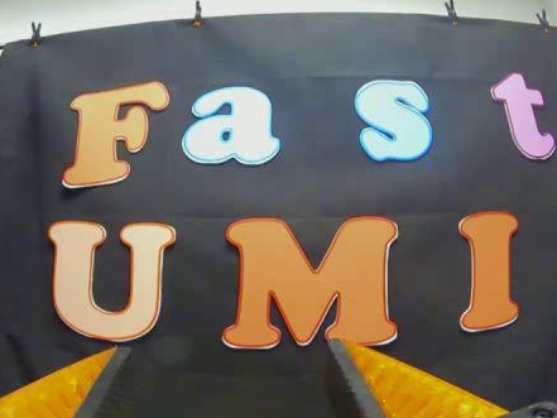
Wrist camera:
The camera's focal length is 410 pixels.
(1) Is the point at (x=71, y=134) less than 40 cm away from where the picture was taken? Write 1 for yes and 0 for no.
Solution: 0
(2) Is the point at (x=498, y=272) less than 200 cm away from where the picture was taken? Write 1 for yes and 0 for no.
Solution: 1
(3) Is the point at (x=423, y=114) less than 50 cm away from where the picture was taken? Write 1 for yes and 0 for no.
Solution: 0
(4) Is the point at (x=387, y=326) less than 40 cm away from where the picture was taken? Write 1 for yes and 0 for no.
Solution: 0
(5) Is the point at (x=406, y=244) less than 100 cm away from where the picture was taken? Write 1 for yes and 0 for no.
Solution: 1
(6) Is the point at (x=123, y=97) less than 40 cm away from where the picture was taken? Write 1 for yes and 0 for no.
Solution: 0
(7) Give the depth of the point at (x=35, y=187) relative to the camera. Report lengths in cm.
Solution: Roughly 92.4 cm.
